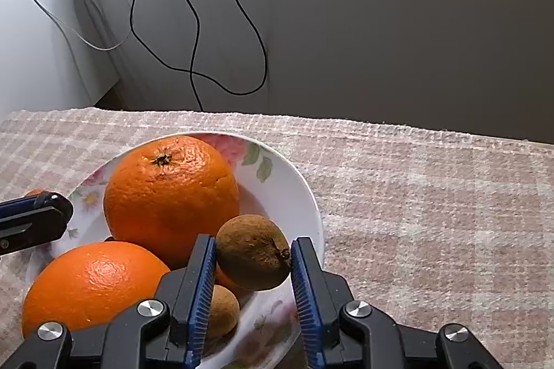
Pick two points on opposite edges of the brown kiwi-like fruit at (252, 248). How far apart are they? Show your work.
True span ~ 2.8 cm
Edges: (251, 214), (255, 290)
Span in pixels = sqrt((255 - 251)**2 + (290 - 214)**2) = 76 px
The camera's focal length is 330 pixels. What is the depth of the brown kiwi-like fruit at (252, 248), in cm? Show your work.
Distance = focal length * true span / span in pixels = 330 * 2.8 / 76 = 12.2 cm
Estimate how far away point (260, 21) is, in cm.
50.5
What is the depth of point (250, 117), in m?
0.279
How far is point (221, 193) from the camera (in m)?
0.161
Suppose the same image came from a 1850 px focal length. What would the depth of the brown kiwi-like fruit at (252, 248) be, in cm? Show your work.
Distance = focal length * true span / span in pixels = 1850 * 2.8 / 76 = 68.2 cm
